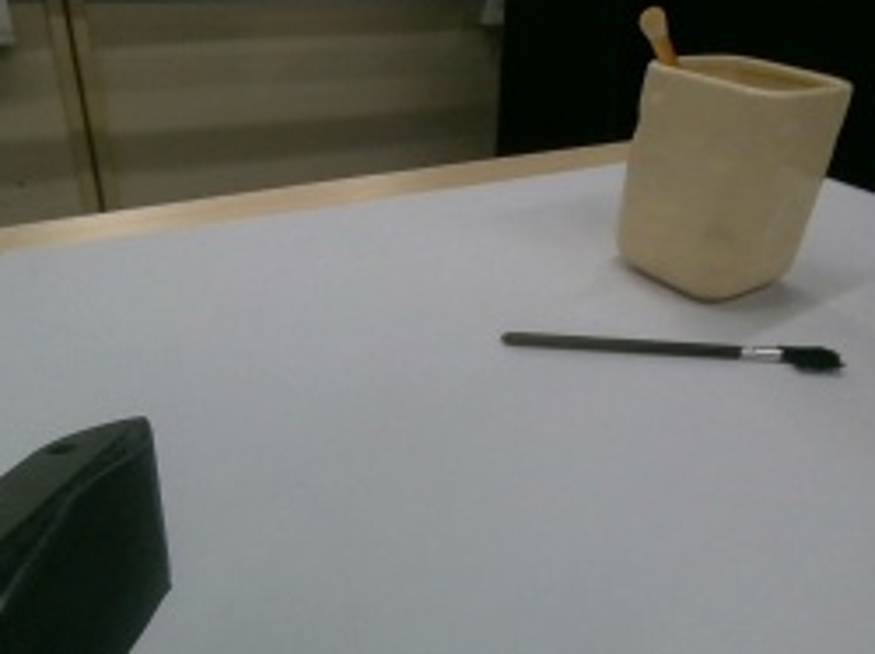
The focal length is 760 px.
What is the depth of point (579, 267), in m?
0.433
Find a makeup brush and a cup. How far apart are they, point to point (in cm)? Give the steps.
Makeup brush: at (652, 19), depth ≈ 36.3 cm
Cup: at (740, 113), depth ≈ 35.0 cm
Difference in the image plane ≈ 6.3 cm
Depth difference = 36.3 − 35.0 = 1.3 cm
Total distance = √(difference in the image plane² + depth difference²) = √(6.3² + 1.3²) = 6.4 cm
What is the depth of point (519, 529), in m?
0.250
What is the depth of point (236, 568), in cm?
22.6
